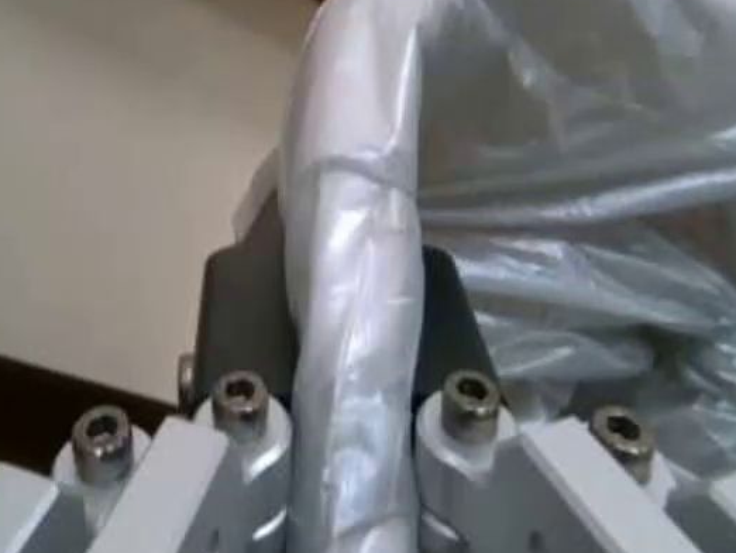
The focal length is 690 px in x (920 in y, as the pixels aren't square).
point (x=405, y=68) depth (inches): 4.9
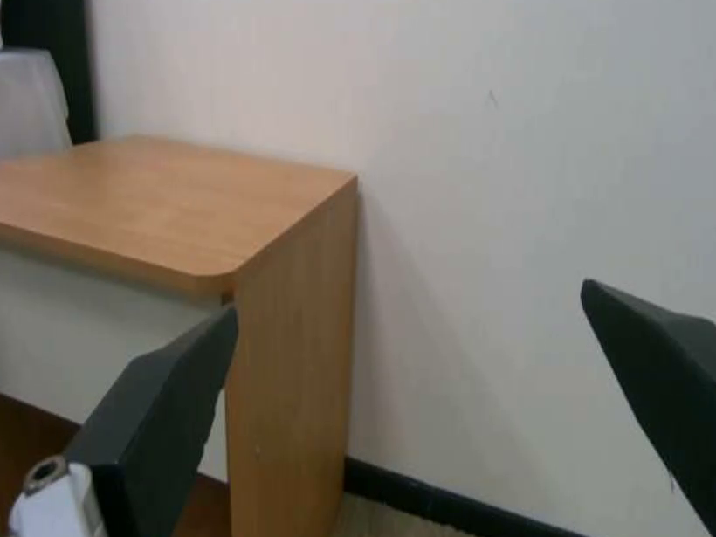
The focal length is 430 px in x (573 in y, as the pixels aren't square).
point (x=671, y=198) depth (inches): 20.0
